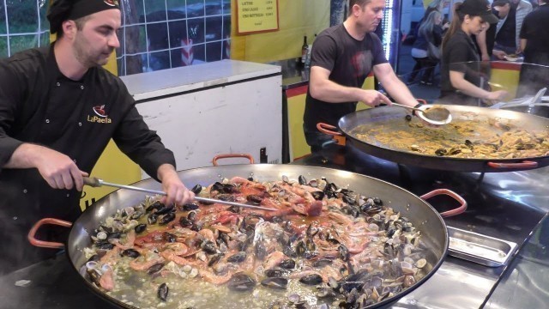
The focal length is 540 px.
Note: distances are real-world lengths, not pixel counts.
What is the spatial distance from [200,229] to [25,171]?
29.1 inches

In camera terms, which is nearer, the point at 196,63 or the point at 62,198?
the point at 62,198

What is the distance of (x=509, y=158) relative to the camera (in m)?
2.23

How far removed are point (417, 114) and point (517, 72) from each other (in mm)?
2270

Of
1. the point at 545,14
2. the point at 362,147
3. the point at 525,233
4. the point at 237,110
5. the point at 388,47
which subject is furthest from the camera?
the point at 388,47

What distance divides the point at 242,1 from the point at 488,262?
365 centimetres

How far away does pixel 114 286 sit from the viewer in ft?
5.11

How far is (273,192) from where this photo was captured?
212 cm

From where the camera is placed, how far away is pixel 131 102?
233 centimetres

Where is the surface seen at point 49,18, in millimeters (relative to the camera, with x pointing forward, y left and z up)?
(2033, 854, 516)

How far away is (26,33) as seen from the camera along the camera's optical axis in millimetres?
3188

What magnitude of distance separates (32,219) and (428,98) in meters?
3.34

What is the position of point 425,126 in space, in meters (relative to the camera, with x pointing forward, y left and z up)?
(3.04, -0.86, 0.16)

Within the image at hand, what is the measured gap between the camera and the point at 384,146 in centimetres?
260

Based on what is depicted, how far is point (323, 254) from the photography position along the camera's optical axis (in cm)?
173

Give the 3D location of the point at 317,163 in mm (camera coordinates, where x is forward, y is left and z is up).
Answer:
(2715, -219, -46)

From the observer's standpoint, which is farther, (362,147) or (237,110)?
(237,110)

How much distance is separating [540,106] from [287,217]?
3.26 metres

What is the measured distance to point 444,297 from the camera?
1.61 metres

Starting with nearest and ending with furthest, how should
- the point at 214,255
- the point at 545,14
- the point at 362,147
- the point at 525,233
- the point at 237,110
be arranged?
the point at 214,255
the point at 525,233
the point at 362,147
the point at 237,110
the point at 545,14

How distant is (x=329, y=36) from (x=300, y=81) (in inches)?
56.9

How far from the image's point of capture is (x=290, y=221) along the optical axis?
77.5 inches
